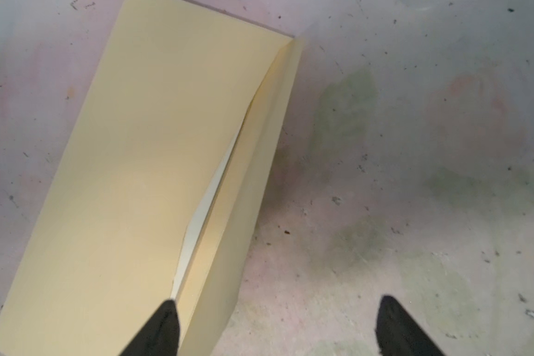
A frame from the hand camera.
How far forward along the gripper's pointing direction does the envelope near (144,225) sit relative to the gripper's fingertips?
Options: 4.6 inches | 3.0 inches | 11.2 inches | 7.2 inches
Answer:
3.0 inches
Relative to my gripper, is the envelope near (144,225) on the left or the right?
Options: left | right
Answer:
left
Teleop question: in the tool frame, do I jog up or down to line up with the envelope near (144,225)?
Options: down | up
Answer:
down
